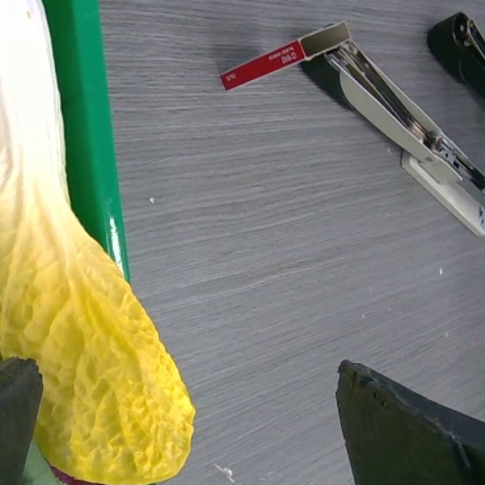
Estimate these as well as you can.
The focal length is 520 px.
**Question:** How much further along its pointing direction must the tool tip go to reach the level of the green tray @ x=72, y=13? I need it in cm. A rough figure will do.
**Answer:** roughly 14 cm

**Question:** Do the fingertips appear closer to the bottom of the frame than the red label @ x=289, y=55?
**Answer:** yes

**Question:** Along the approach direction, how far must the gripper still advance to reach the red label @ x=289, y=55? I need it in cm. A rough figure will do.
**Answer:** roughly 19 cm

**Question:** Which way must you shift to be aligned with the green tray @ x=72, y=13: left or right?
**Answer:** left

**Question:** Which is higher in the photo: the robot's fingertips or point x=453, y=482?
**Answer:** the robot's fingertips

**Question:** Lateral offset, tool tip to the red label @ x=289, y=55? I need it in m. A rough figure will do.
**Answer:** 0.05 m to the right

